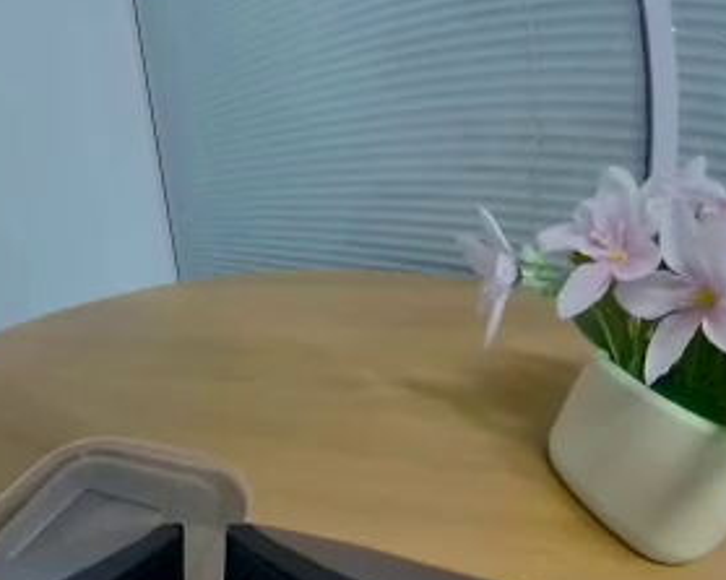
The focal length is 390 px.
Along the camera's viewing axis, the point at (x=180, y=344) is 38.0 cm out.
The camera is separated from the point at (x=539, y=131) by 55.6 cm.
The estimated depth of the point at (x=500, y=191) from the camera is 60.7 cm.
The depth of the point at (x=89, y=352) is 35.3 cm.
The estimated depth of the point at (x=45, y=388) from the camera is 27.5 cm.
